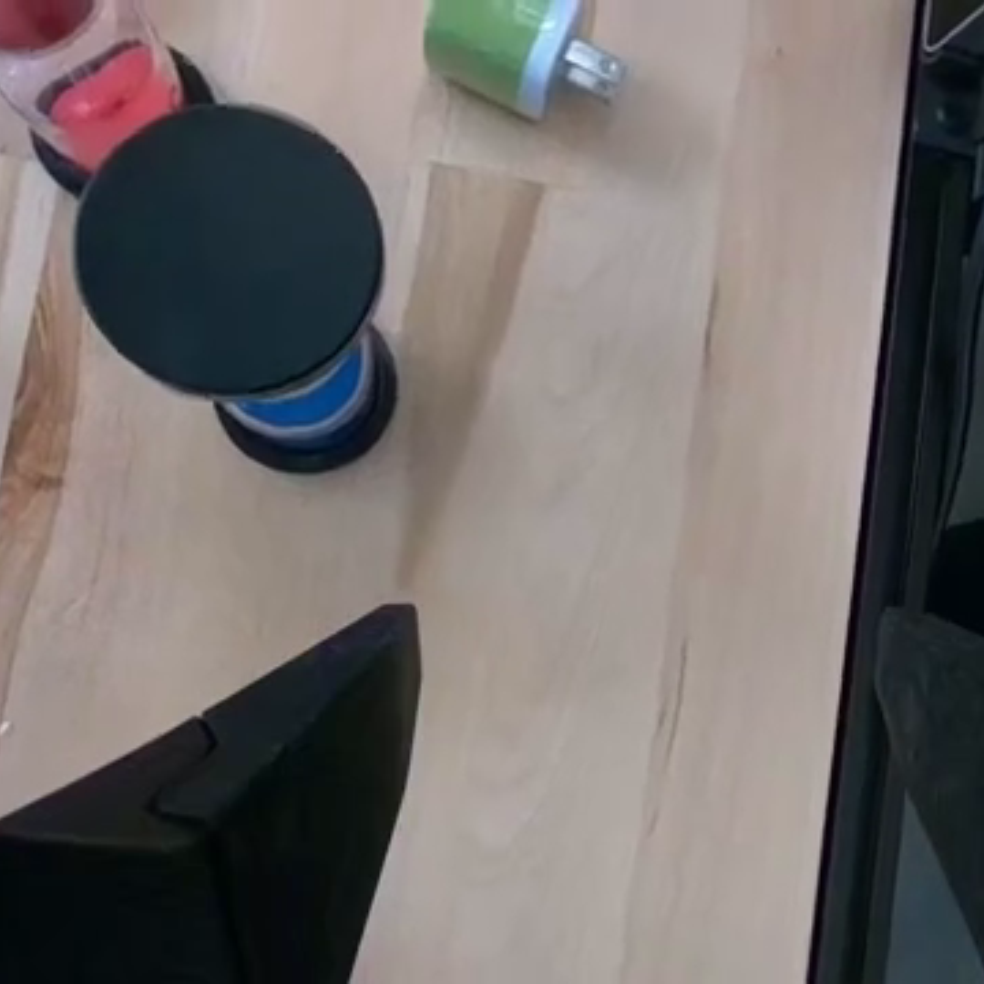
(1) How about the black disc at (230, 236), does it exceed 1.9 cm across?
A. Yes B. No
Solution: A. Yes
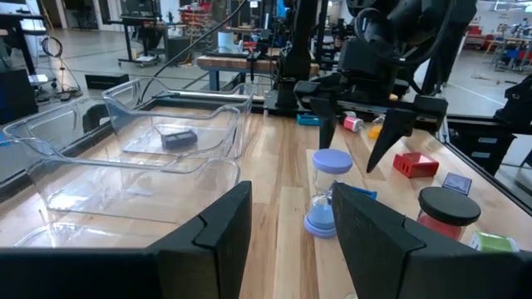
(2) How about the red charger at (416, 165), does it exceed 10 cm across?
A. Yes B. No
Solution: B. No
